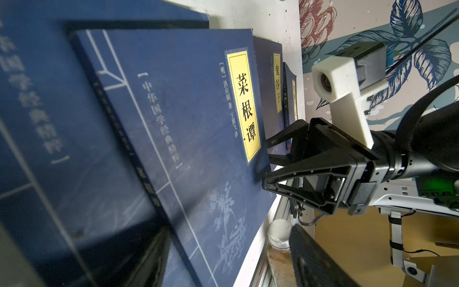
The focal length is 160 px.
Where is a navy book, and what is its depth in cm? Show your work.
Pixel: (174, 82)
Endpoints: (161, 30), (195, 271)
Apparent size = √((195 − 161)² + (271 − 30)²) = 243 px
Physical size ≈ 13.6 cm
Depth = focal length × physical size / apparent size = 160 × 13.6 / 243 = 9.0 cm
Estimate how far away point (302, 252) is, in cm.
7.8
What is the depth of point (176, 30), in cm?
8.7
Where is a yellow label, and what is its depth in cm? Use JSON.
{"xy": [238, 59], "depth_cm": 13.8}
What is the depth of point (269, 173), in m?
0.165
